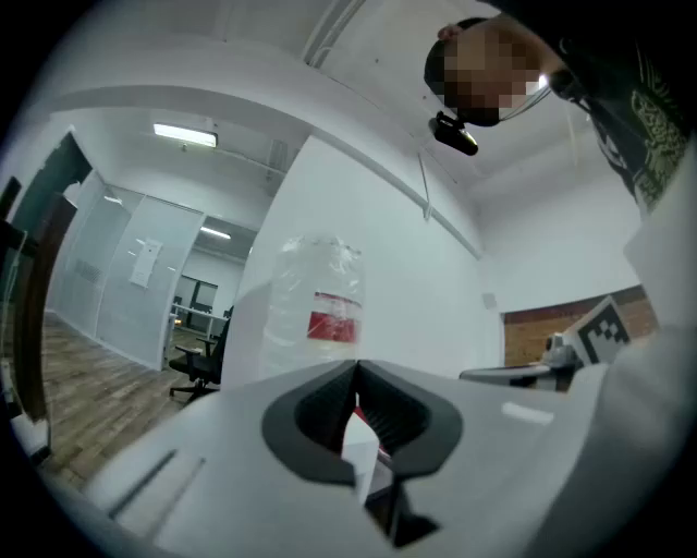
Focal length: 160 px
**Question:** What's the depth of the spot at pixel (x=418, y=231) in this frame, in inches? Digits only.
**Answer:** 41.8

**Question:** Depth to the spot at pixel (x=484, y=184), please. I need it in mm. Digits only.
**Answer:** 1757

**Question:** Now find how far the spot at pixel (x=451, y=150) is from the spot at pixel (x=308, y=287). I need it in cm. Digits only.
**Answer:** 234.5

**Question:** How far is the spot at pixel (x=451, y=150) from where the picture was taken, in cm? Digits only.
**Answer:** 150.1

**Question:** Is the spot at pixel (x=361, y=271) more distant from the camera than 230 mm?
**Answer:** Yep

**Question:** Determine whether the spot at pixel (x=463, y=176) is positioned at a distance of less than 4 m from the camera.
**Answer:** Yep

